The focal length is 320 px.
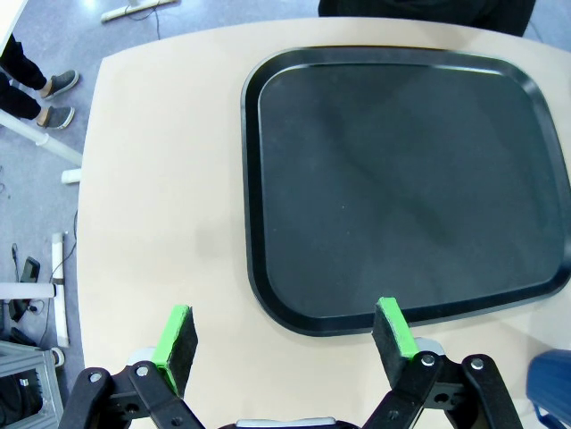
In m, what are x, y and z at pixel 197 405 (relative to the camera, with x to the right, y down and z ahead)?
(-0.079, 0.167, 0.252)

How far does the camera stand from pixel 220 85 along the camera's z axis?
30.1cm

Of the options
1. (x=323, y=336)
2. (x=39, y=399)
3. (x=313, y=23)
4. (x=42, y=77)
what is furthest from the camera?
(x=42, y=77)

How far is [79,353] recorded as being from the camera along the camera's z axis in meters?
1.111

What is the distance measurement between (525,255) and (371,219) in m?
0.168

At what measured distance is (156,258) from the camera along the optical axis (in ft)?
0.905

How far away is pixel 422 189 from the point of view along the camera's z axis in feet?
0.888

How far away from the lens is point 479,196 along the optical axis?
0.266m

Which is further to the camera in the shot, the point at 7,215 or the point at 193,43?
the point at 7,215

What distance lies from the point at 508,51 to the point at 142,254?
47.9 cm

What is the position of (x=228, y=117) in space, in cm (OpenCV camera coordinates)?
(-5.3, -9.8, 29.5)

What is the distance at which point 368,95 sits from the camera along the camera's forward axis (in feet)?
0.945

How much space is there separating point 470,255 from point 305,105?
0.206m

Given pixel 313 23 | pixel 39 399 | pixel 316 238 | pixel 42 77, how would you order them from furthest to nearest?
pixel 42 77 > pixel 39 399 > pixel 313 23 > pixel 316 238

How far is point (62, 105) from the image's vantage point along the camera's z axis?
1.351 meters

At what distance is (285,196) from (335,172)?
0.049m

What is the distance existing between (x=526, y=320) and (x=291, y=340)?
23.6 cm

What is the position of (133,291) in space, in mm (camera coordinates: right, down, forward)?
(-140, 66, 272)

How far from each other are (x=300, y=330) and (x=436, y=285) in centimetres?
12.4

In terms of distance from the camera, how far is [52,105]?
4.453 feet

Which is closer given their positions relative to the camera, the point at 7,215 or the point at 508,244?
the point at 508,244

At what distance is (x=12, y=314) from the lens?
1.105m

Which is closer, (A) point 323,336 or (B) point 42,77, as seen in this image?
(A) point 323,336
